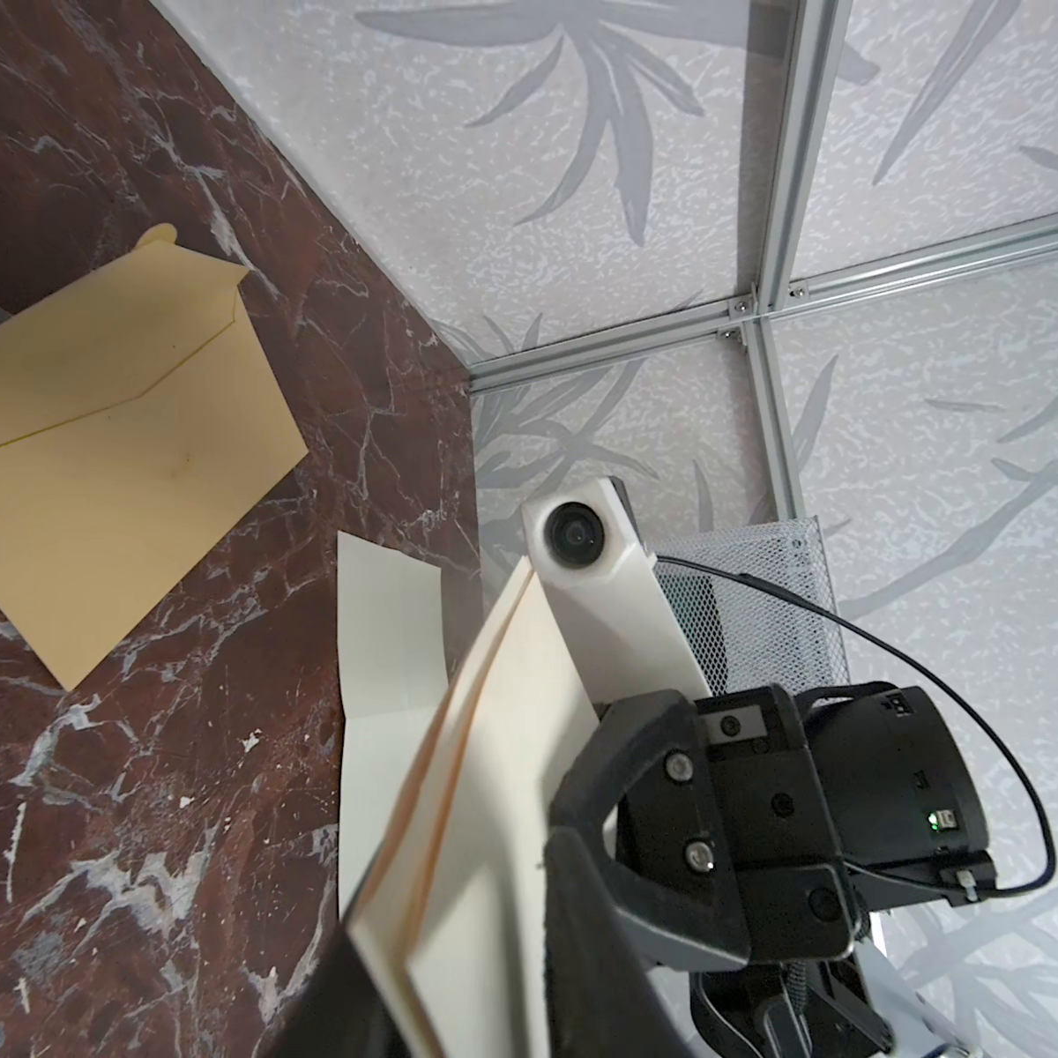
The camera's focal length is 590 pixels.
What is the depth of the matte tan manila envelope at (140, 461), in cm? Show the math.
Real size ≈ 13.8 cm
Edges: (20, 312), (211, 548)
Apparent size = sqrt((211 - 20)^2 + (548 - 312)^2) = 304 px
Depth = focal length * real size / apparent size = 590 * 13.8 / 304 = 26.8 cm
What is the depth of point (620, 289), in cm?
72.8
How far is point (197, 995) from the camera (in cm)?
28.7
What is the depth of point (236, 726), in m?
0.334
